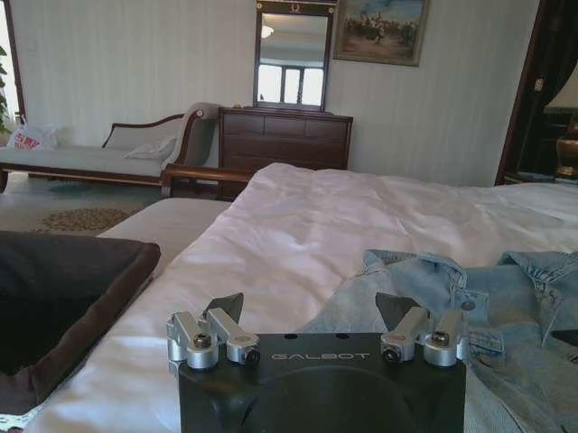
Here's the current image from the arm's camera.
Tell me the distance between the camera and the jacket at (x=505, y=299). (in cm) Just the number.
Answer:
54
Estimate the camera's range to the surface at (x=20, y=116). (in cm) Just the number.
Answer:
371
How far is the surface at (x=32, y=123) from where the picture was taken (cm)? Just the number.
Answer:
374
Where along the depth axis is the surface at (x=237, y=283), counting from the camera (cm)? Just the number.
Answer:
52
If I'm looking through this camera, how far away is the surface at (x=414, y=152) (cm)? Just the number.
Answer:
364
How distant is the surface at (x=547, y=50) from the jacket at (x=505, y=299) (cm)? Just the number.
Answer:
368
